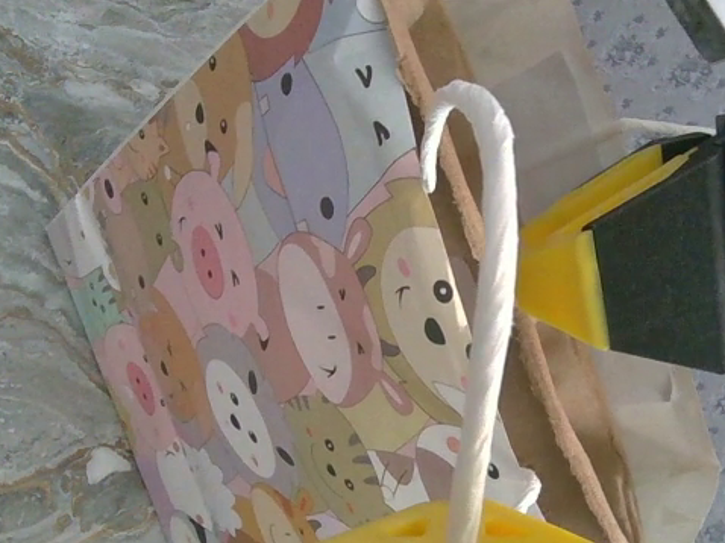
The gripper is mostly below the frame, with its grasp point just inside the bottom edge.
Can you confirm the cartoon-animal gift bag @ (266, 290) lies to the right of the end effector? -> no
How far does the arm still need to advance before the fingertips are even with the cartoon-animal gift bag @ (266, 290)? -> approx. 4.1 inches
